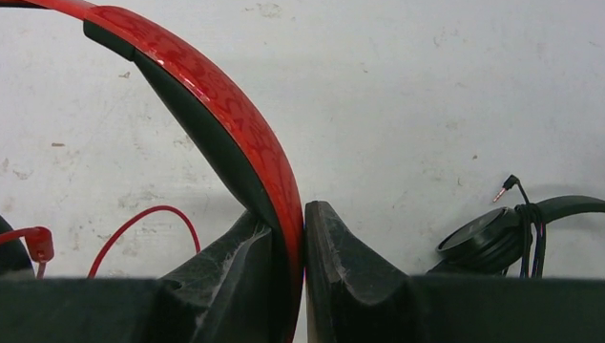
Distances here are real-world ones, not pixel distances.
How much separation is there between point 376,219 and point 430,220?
4.9 centimetres

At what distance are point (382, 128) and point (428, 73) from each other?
0.075 meters

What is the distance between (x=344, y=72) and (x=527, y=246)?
0.221 m

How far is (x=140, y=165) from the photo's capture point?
1.269 feet

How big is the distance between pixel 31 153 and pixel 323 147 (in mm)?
278

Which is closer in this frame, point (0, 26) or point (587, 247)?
point (587, 247)

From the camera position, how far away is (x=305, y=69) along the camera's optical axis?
0.408m

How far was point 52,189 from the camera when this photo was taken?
0.382 metres

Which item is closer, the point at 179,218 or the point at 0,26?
the point at 179,218

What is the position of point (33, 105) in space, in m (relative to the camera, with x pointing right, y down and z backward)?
(-0.266, -0.065, -0.401)

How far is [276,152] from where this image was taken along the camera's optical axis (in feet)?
0.382

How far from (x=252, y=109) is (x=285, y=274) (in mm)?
47

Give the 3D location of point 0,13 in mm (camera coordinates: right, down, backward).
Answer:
(-319, -166, -423)

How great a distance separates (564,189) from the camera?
381 mm

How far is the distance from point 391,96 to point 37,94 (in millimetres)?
350

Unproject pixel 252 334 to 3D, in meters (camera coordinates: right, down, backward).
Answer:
(-0.010, 0.032, -0.082)

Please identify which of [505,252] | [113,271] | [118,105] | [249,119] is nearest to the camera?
[249,119]

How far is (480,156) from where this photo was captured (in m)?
0.388

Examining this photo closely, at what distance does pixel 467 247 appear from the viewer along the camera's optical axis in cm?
31.4

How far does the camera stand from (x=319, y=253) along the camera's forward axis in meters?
0.095

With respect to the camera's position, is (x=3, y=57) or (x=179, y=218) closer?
(x=179, y=218)

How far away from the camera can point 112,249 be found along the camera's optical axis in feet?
1.214

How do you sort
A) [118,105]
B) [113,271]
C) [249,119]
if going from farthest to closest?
[118,105], [113,271], [249,119]
